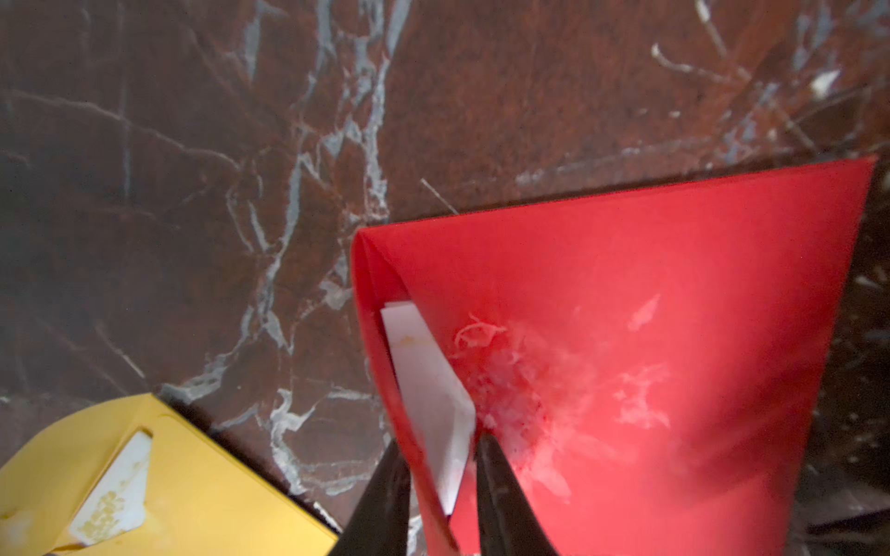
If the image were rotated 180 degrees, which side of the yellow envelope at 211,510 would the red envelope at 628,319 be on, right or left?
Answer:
Left.
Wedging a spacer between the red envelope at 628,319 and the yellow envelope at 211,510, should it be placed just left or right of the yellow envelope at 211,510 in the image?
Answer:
Right.
